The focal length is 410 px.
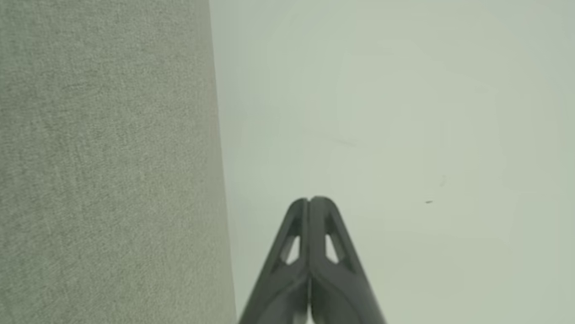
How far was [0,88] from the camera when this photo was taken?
0.168 meters

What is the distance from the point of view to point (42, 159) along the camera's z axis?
187mm

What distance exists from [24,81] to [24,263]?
0.256 ft

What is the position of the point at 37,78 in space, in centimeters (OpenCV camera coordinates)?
(-11.2, -3.7, 18.8)

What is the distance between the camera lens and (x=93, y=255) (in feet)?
0.703

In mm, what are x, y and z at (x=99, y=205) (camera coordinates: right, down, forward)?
(-102, 24, 224)

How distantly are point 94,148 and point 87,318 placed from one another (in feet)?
0.293

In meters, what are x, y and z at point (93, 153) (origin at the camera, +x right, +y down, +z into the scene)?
(-0.104, -0.004, 0.223)

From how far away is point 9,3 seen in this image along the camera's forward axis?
17.6cm

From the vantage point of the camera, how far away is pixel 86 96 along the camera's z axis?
0.729 feet

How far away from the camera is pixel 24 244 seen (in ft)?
0.564

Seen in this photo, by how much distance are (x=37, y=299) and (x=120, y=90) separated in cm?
12.9

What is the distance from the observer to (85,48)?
22.5 centimetres

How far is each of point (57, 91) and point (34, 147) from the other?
0.033 metres

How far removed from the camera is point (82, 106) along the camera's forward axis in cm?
21.7

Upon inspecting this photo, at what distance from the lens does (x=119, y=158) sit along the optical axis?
24.7 cm
